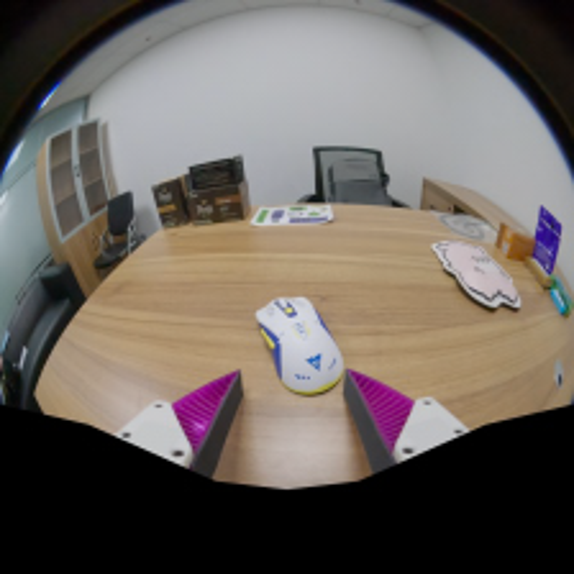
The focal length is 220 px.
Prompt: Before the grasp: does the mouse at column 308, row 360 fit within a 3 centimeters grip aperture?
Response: no

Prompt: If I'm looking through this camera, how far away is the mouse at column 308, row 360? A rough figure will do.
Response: The depth is 19 centimeters.

